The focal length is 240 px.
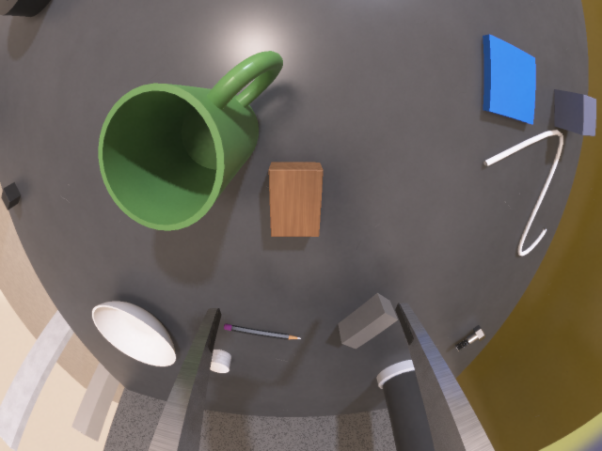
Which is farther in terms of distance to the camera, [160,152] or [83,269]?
[83,269]

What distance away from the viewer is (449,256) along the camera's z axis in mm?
236

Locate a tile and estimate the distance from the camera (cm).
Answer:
(508, 80), 13.3 cm

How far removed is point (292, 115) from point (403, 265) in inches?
7.31

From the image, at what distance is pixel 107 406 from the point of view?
48.30 inches

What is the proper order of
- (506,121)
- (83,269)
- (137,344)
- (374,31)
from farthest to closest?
(137,344) → (83,269) → (506,121) → (374,31)

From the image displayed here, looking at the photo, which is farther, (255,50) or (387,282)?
(387,282)

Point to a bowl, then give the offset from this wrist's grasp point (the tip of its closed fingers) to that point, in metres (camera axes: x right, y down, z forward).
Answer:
(134, 333), offset (-0.265, 0.117, 0.151)

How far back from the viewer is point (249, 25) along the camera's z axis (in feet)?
0.43

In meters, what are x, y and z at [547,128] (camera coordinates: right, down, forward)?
(0.294, -0.116, 0.158)

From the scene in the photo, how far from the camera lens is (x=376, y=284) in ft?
0.82

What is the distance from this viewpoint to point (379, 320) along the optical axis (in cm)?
23.4

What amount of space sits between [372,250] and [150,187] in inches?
7.70

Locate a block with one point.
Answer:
(295, 198)

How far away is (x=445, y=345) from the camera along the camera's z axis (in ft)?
1.10

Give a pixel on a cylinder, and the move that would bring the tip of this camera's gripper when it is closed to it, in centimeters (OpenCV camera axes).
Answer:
(220, 361), offset (-12.0, 14.2, 15.5)

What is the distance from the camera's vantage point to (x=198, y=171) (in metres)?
0.17

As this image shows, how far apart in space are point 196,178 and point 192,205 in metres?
0.05

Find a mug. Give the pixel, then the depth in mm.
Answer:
[178, 144], 159 mm

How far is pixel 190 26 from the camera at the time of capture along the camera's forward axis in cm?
12.5

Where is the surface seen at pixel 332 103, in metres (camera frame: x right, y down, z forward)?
(0.024, -0.091, 0.162)

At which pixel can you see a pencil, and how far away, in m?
(259, 332), 0.275 m

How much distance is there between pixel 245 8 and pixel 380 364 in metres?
0.48
